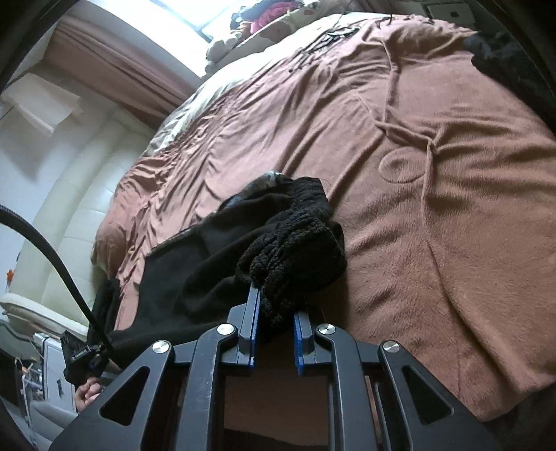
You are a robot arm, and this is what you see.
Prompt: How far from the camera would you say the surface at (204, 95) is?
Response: About 83.2 centimetres from the camera.

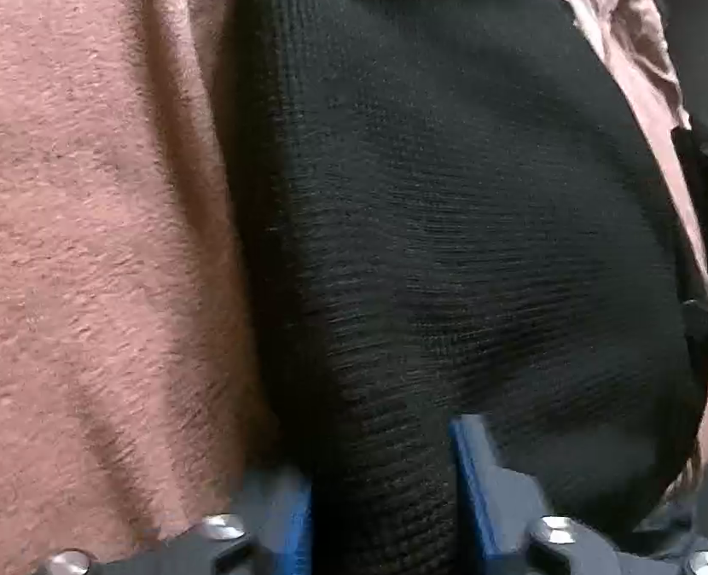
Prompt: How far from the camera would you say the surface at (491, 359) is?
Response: About 12.6 centimetres from the camera.

